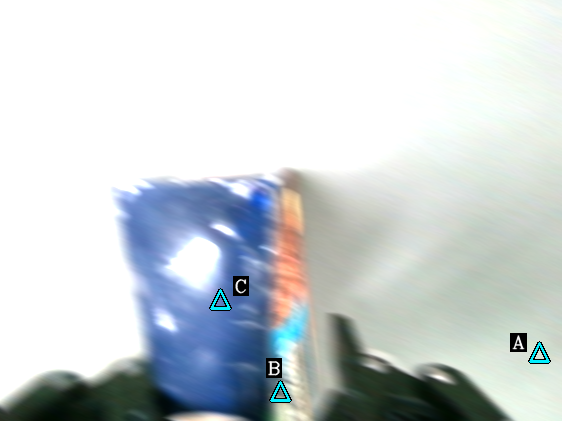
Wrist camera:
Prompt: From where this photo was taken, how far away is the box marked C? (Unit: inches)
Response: Looks like 3.5 inches.

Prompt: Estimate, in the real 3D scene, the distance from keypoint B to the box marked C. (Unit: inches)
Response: Straight line: 1.5 inches.

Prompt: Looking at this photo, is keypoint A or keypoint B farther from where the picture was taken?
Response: That would be keypoint A.

